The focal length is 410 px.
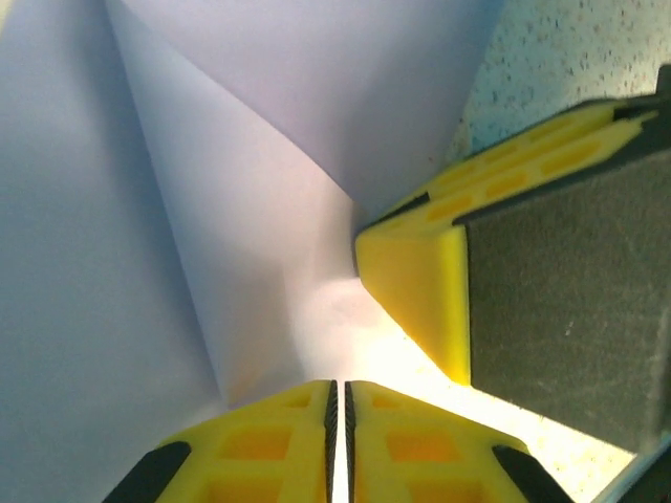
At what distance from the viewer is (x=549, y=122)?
0.330 feet

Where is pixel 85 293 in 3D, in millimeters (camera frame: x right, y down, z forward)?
(-47, 8, 77)

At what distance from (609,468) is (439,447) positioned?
0.229 meters

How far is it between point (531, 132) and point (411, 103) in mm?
31

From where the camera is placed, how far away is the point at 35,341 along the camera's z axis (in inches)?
2.91

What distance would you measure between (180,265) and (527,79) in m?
0.123

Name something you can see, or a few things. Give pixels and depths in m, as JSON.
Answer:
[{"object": "sheet", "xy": [210, 157], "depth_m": 0.085}]

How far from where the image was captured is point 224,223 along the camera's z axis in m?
0.089

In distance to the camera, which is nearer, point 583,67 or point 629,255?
point 629,255

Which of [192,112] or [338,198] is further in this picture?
[338,198]

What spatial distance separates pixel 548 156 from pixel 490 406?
11.0cm

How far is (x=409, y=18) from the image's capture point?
4.13 inches

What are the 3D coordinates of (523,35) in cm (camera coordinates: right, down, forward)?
(6.0, -6.9, 12.9)

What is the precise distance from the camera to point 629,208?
0.060 meters

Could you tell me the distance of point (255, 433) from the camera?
6.9 cm

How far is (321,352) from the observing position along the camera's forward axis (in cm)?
10.8

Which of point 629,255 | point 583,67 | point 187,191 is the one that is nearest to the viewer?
point 629,255

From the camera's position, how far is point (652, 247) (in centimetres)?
6.1
